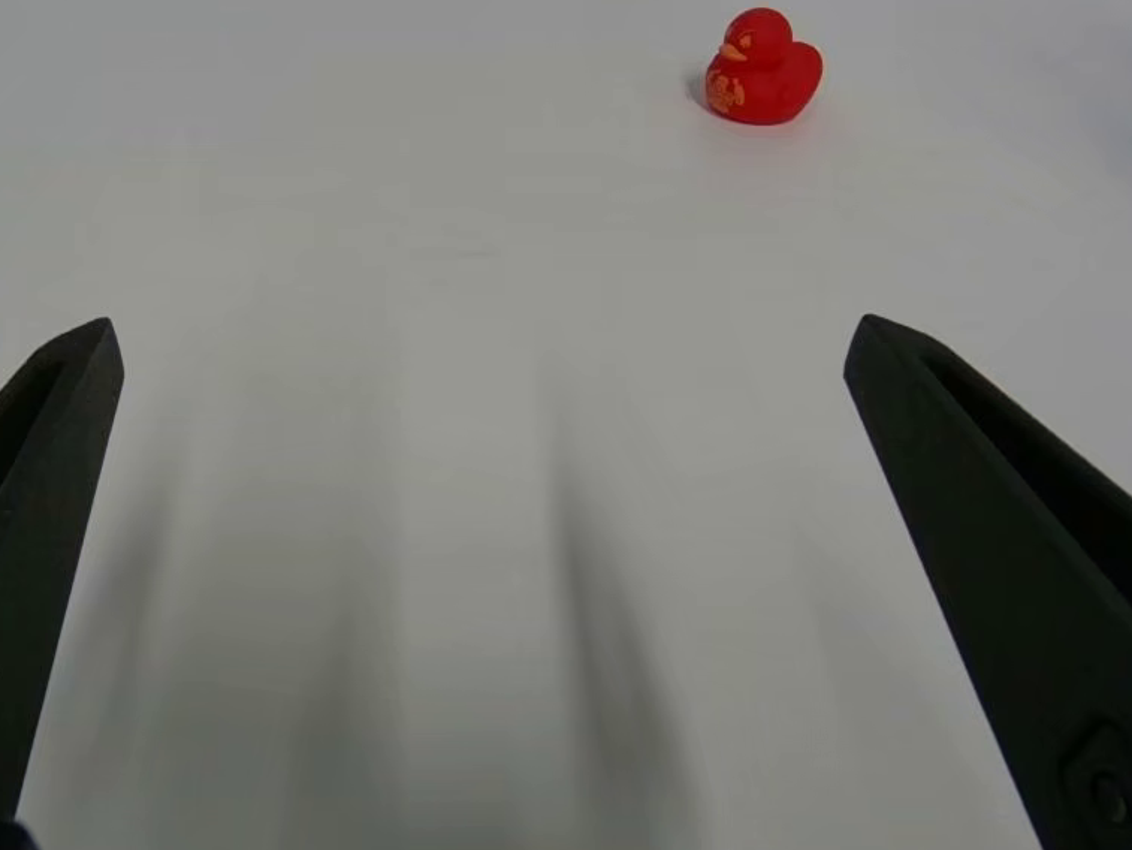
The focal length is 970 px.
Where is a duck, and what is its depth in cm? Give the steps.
Position in the image: (763, 68)
Endpoints: (718, 48), (811, 98)
Apparent size = √((811 − 718)² + (98 − 48)²) = 106 px
Real size ≈ 4.4 cm
Distance = focal length × real size ÷ apparent size = 970 × 4.4 ÷ 106 = 40.3 cm
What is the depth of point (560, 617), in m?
0.22
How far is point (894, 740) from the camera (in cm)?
19.6
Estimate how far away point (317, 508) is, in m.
0.24
